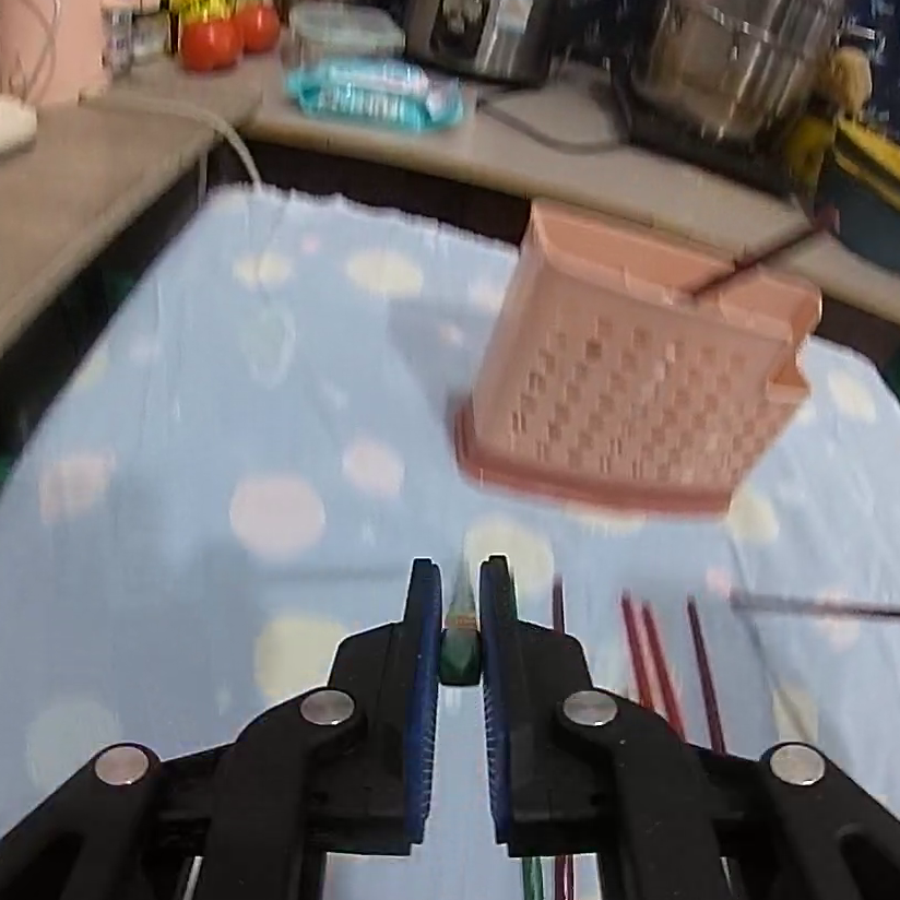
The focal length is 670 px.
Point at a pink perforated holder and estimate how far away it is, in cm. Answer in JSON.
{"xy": [630, 395], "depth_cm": 33.6}
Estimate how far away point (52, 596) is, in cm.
26.3
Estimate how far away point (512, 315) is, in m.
0.339
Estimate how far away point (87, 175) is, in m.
0.460
